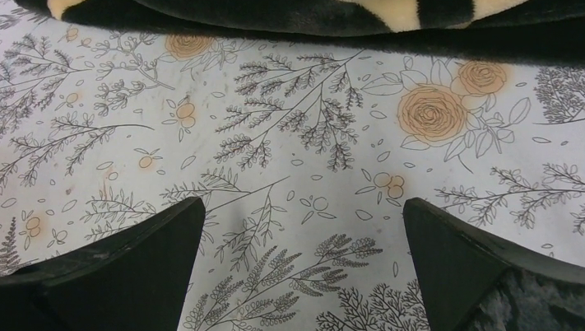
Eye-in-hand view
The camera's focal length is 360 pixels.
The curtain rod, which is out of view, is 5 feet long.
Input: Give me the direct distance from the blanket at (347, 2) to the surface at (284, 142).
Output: 0.087 meters
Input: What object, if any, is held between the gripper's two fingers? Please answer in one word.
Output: Nothing
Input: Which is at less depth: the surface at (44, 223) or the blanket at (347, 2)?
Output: the blanket at (347, 2)
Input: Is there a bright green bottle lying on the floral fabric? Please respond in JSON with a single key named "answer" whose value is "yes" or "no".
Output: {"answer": "no"}
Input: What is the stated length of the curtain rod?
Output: The curtain rod is 5 feet long.
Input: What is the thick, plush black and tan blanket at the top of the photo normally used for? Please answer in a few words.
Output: Keeping a person warm
